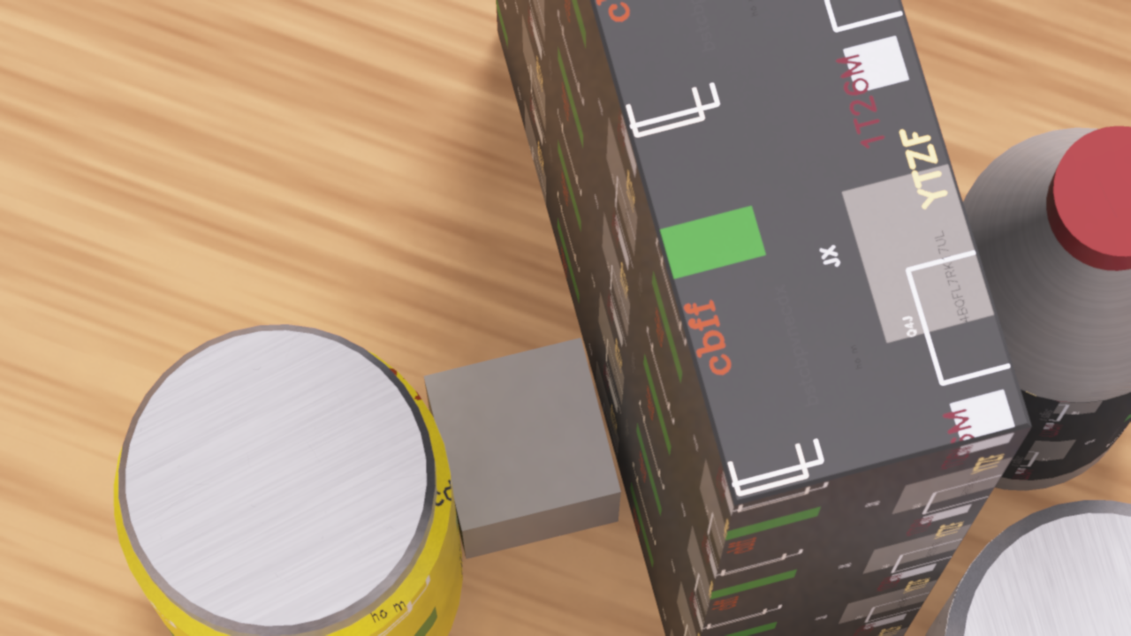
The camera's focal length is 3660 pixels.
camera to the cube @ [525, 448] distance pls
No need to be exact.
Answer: About 942mm.
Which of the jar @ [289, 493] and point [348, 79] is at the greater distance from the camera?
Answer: Point [348, 79].
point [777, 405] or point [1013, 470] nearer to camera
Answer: Point [777, 405].
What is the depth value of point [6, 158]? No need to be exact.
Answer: About 1003mm.
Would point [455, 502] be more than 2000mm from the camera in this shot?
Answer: No.
